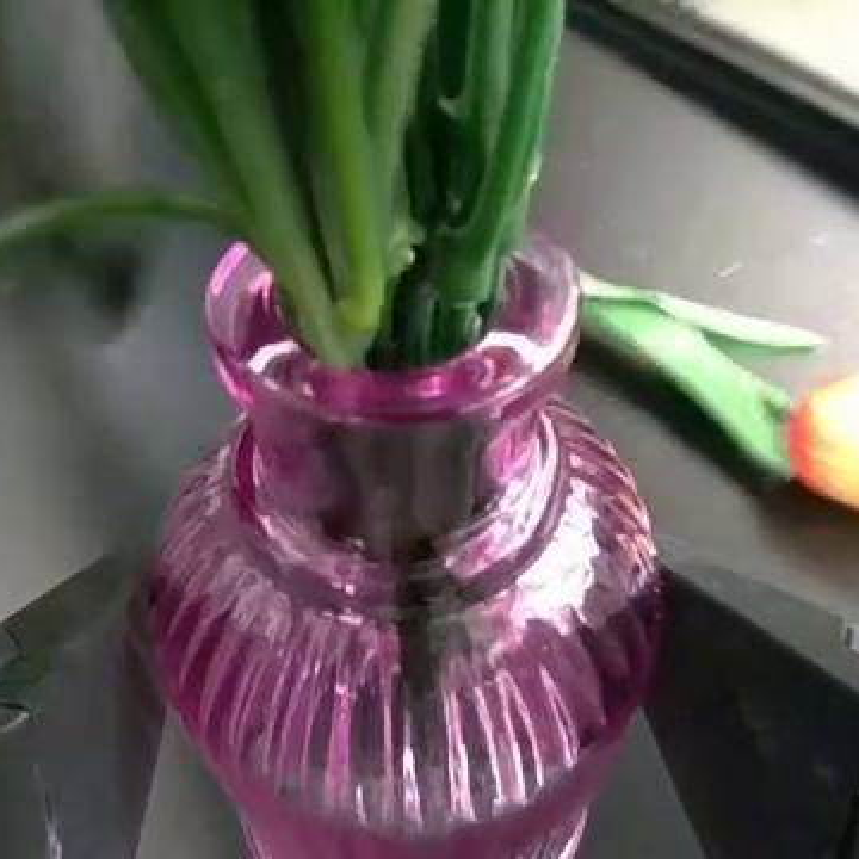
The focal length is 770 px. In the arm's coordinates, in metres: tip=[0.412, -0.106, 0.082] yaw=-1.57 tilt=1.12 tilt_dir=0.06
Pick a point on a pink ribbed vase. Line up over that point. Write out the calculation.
Pink ribbed vase: pixel (404, 693)
Going straight down, the gripper lands at: (419, 559)
Offset right in the picture ≈ -0.003 m
Offset up in the picture ≈ -0.027 m
Picture right, in the arm's axes = (cos(yaw), sin(yaw)) = (cos(-1.57), sin(-1.57)) = (0.001, -1.000)
Picture up, in the arm's axes = (-sin(yaw), cos(yaw)) = (1.000, 0.001)
Move = offset right * picture right + offset up * picture up = -0.003 * (0.001, -1.000) + (-0.027) * (1.000, 0.001) = (-0.027, 0.003) m
New position = tip + move = (0.412, -0.106) + (-0.027, 0.003) = (0.385, -0.103) m
Distance to move = sqrt((-0.027)^2 + 0.003^2) = 0.027 m
Lined up to begin with (within 0.02 m)? 0.027 >= 0.02, so no
